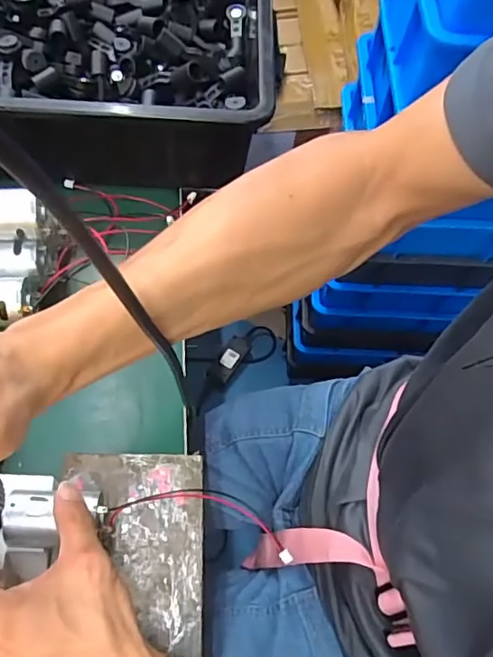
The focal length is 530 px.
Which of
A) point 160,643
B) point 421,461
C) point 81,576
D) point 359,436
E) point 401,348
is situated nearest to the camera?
point 81,576

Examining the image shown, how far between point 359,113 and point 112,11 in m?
0.396

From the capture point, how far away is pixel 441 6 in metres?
0.537

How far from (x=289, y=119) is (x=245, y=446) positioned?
654mm

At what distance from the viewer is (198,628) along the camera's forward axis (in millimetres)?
311

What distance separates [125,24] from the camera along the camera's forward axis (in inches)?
20.99

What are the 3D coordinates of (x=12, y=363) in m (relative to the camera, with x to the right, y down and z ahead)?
(-0.093, 0.014, 0.196)

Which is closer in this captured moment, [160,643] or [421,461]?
[160,643]

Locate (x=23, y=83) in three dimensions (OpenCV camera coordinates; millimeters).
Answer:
(-196, -211, 450)

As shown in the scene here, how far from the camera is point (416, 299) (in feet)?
3.067

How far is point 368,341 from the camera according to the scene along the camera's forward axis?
43.75 inches

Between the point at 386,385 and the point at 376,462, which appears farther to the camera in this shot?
the point at 386,385

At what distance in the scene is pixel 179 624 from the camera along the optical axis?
311 mm

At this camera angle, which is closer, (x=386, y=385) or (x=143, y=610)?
(x=143, y=610)

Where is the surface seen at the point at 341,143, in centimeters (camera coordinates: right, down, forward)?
(5.0, -10.1, 31.0)

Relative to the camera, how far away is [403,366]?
21.41 inches

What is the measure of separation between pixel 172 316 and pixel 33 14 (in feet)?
1.318

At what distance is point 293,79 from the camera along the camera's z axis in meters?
0.998

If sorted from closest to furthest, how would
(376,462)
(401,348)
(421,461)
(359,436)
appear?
(421,461)
(376,462)
(359,436)
(401,348)

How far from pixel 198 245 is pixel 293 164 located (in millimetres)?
75

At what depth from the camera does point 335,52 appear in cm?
103.1

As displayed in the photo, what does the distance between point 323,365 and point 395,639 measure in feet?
2.316

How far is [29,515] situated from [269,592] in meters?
0.268
